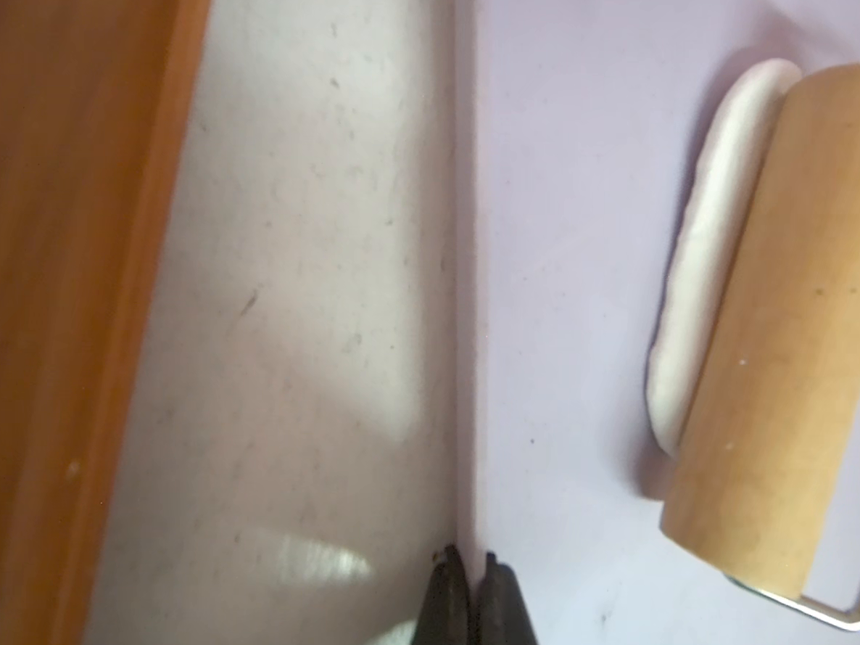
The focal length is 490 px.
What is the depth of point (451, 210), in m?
0.087
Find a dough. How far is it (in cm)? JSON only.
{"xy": [742, 122], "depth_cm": 11.8}
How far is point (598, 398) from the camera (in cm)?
10.9
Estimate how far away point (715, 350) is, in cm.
11.6
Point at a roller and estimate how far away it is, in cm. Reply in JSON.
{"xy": [781, 467], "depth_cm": 10.5}
